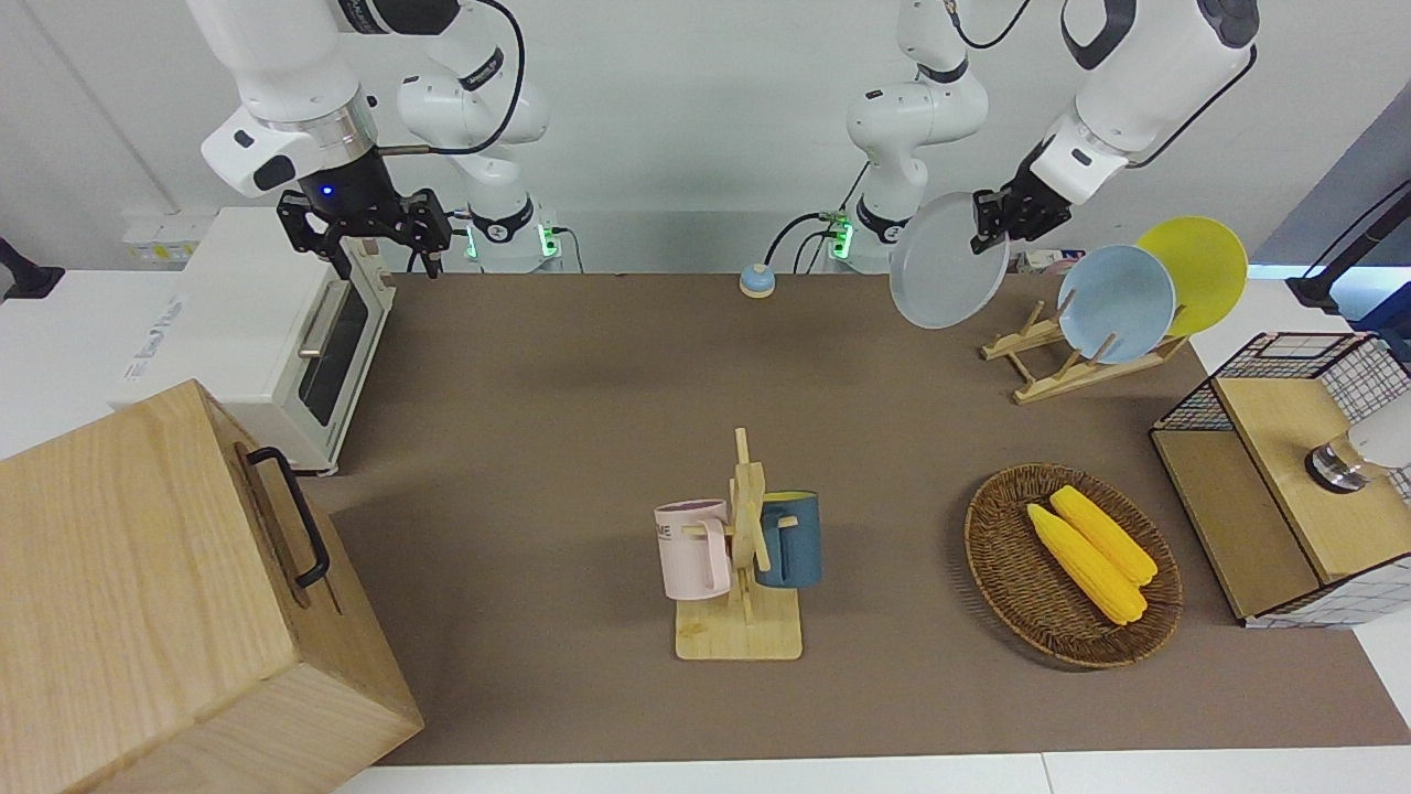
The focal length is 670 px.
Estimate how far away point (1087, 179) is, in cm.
67.1
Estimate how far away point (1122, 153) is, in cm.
67.5
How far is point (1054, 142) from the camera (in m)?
0.68
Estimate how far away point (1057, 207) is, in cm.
75.9
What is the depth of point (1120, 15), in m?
0.62
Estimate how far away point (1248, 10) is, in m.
0.57
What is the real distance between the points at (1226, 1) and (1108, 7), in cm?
9.1
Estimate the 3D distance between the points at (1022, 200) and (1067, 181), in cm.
11.4
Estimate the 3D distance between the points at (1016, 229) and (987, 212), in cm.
7.1
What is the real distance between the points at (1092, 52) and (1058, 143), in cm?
8.4
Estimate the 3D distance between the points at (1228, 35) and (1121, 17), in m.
0.09
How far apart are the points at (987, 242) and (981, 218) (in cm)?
6.1
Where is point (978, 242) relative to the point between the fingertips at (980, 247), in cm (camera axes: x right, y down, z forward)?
-1.2, -0.2, -2.3
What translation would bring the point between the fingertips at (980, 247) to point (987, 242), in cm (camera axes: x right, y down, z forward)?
-0.4, 0.0, -3.1
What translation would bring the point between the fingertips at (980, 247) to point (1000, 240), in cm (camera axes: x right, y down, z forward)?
1.2, -0.1, -3.2
